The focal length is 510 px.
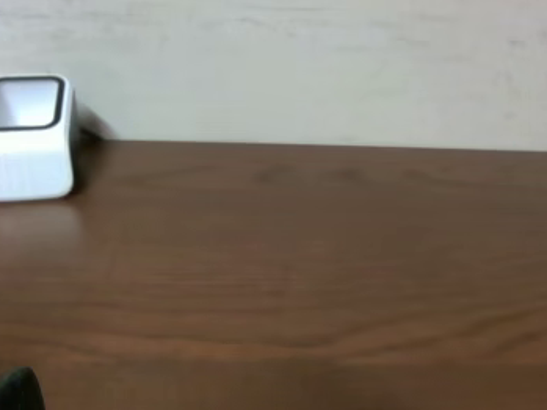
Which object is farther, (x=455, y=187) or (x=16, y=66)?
(x=16, y=66)

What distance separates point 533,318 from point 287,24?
381mm

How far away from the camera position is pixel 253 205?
48.4 centimetres

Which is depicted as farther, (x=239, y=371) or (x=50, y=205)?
(x=50, y=205)

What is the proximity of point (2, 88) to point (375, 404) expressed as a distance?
451 millimetres

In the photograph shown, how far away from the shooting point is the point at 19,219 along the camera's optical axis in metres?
0.458

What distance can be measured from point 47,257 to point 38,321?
7.8 centimetres

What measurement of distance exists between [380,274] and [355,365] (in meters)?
0.100

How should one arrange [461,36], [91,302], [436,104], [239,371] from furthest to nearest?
[436,104], [461,36], [91,302], [239,371]

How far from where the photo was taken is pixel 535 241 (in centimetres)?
43.9

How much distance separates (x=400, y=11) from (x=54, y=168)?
384 mm

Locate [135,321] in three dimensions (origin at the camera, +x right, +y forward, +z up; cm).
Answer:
(-9.3, 34.6, -7.9)

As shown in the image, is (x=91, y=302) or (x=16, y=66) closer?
(x=91, y=302)

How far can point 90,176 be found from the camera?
53.4 centimetres

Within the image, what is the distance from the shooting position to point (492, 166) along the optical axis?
0.571m

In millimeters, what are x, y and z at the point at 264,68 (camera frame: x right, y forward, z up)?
(-9, 576, 153)

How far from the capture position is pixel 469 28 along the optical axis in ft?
1.798

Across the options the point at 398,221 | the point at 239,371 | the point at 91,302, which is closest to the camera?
the point at 239,371

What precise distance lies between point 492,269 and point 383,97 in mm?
261

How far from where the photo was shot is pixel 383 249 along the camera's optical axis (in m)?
0.423

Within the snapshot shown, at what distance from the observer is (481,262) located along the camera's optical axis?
1.343 ft

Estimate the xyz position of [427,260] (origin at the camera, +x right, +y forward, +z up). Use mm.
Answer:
(126, 410, -46)

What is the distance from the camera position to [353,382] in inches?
11.82
